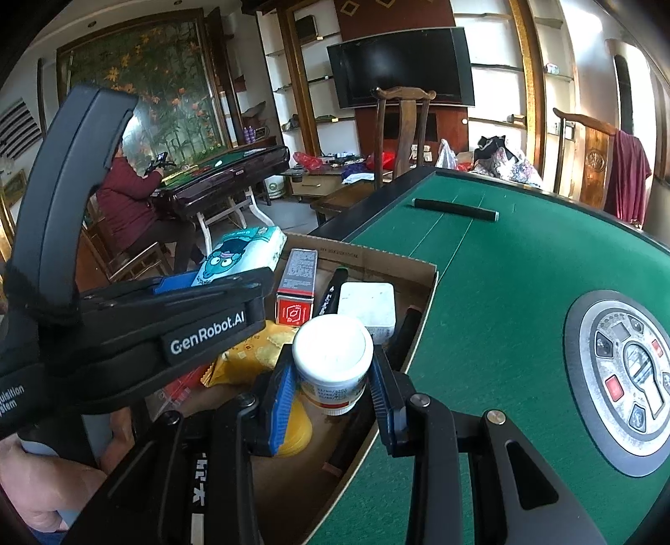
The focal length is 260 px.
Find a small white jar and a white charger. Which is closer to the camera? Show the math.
Small white jar: at (332, 360), depth: about 9.9 cm
White charger: at (368, 304), depth: about 20.1 cm
Depths: 9.9 < 20.1
Closer: small white jar
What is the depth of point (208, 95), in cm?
219.4
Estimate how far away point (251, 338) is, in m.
0.174
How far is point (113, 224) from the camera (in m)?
1.072
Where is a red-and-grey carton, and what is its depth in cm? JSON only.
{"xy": [295, 289], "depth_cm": 19.0}
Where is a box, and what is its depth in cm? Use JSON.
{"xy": [377, 255], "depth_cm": 23.2}
